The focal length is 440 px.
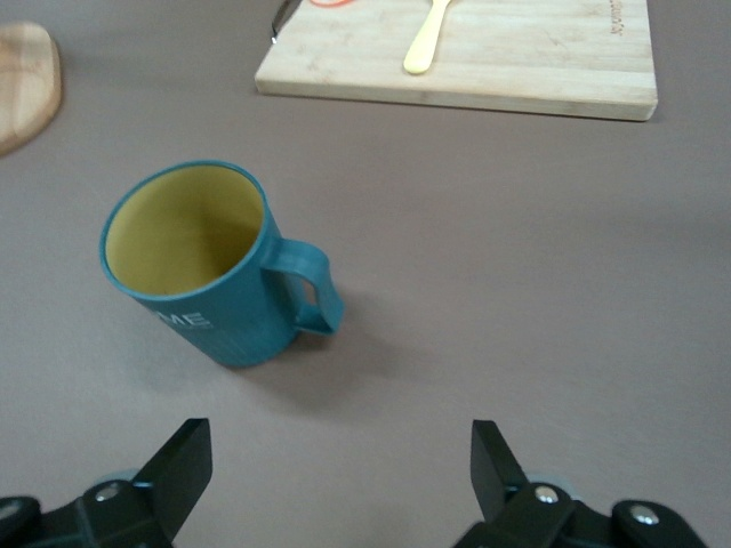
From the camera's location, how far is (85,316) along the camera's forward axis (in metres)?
0.303

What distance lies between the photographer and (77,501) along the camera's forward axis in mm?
103

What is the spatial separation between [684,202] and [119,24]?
58.8 centimetres

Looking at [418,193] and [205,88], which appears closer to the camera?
[418,193]

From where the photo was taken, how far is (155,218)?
241mm

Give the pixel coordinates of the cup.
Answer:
(217,268)

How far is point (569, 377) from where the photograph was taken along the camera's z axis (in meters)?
0.248

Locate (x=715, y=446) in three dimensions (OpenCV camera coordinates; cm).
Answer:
(17.6, 8.5, 22.3)

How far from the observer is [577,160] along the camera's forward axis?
0.328 metres

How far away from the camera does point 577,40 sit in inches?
14.66

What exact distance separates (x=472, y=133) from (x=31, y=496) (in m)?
0.376

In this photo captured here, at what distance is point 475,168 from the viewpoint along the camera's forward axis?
334 mm

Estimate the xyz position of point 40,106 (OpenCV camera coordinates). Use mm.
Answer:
(-312, -164, 418)

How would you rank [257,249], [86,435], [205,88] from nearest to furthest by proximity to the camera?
1. [257,249]
2. [86,435]
3. [205,88]

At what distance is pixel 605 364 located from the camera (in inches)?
9.82

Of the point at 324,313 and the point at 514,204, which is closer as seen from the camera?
the point at 324,313

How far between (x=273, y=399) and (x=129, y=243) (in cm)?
11.6

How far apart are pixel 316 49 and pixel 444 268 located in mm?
252
